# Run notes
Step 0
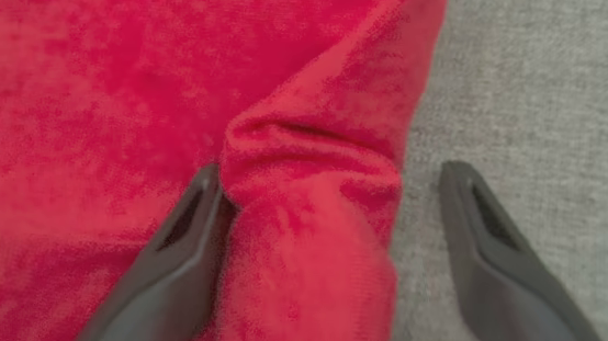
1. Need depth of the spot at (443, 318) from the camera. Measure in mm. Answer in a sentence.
I'd say 88 millimeters.
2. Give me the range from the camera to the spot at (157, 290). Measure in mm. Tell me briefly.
Somewhere near 79 millimeters.
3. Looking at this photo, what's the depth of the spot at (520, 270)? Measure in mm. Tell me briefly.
Depth: 80 millimeters.
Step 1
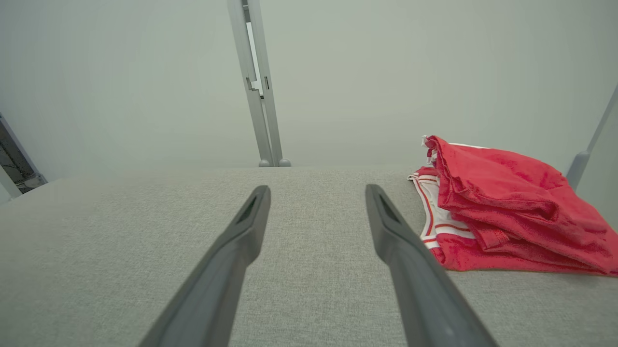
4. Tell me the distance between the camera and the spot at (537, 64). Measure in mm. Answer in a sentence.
It's 591 millimeters away.
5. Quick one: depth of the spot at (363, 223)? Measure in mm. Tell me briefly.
Maybe 299 millimeters.
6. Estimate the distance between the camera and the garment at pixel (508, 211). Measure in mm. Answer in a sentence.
It's 223 millimeters away.
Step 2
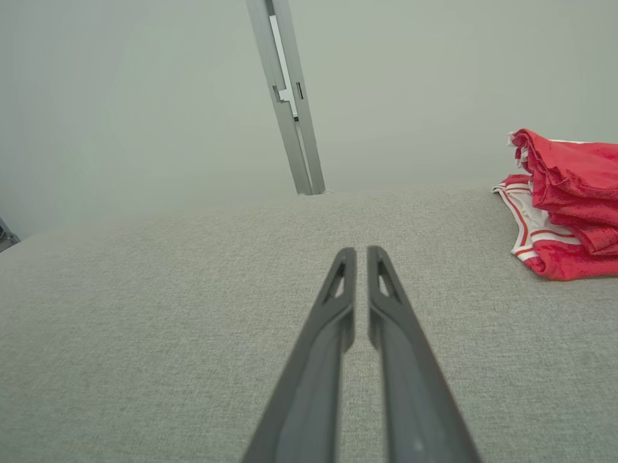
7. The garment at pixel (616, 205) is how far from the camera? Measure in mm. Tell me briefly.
219 millimeters.
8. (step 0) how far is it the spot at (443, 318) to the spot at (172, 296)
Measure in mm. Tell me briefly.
Around 42 millimeters, point to point.
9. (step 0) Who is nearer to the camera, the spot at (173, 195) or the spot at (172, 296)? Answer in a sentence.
The spot at (172, 296) is closest.
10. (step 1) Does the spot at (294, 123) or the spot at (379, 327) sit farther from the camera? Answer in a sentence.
The spot at (294, 123) is further.
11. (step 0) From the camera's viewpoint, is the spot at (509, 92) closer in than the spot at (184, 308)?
No
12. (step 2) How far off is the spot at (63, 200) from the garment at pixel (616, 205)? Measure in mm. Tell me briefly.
Close to 1246 millimeters.
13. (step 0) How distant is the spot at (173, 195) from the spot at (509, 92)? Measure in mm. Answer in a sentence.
It comes to 68 millimeters.
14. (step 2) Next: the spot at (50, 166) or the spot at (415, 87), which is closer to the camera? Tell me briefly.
Should be the spot at (415, 87).
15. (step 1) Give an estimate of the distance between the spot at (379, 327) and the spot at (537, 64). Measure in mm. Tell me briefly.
785 millimeters or so.
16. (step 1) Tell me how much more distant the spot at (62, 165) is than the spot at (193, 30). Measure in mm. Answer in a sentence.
The spot at (62, 165) is farther by 272 millimeters.
